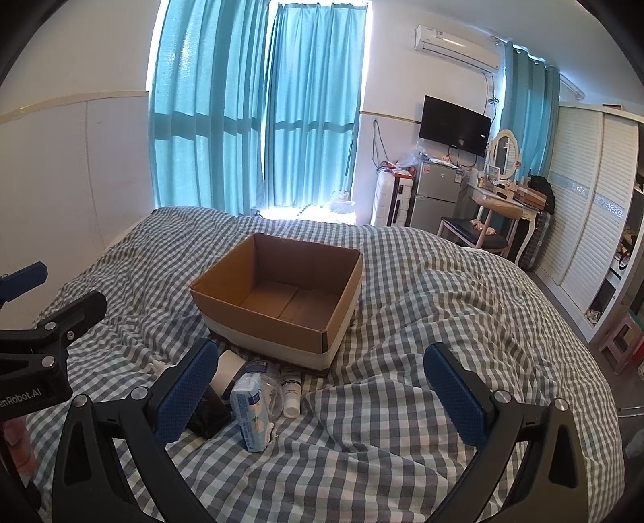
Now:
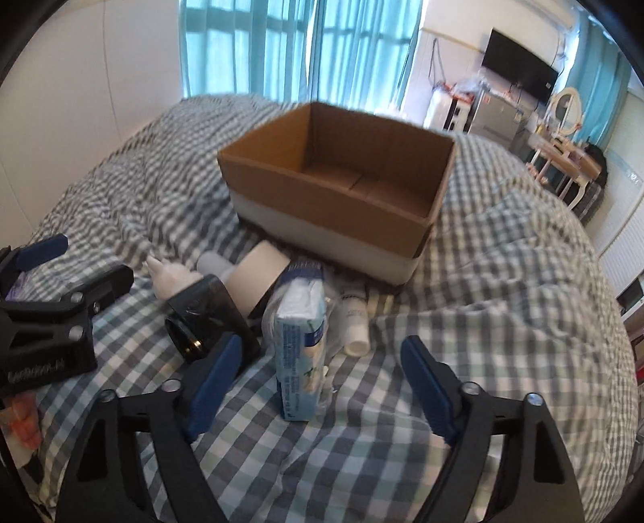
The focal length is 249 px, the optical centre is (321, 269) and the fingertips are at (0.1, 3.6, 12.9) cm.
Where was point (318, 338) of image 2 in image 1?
[255, 400]
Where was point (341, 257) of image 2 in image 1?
[281, 356]
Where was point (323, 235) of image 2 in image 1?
[266, 344]
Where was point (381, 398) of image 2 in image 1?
[306, 439]
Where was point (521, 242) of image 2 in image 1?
[420, 322]
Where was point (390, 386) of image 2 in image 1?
[312, 433]
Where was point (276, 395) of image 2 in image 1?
[242, 439]
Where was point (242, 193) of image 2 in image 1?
[209, 317]
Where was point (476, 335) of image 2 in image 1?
[368, 397]
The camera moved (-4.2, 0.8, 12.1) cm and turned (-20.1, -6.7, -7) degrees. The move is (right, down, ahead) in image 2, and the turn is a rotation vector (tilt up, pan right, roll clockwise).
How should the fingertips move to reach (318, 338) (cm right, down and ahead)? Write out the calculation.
Match in image 1: (255, 400)
Lens distortion: too large to triangulate
Depth: about 10.8 cm
Right of the camera = (x - centre x) * depth / focal length = (318 - 321) * 10.8 / 249 = -0.1 cm
Down from the camera = (y - centre y) * depth / focal length = (338 - 269) * 10.8 / 249 = 3.0 cm
Offset = (right, down, depth) - fingertips = (-0.1, 3.0, 10.8) - (0.1, 3.6, 12.9) = (-0.2, -0.6, -2.1) cm
Between the fingers? maybe
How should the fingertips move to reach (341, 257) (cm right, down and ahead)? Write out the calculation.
Match in image 1: (281, 356)
Lens distortion: too large to triangulate
Depth: about 24.2 cm
Right of the camera = (x - centre x) * depth / focal length = (341 - 321) * 24.2 / 249 = 1.9 cm
Down from the camera = (y - centre y) * depth / focal length = (257 - 269) * 24.2 / 249 = -1.2 cm
Offset = (right, down, depth) - fingertips = (1.9, -1.2, 24.2) - (0.1, 3.6, 12.9) = (1.8, -4.8, 11.3) cm
Between the fingers? no
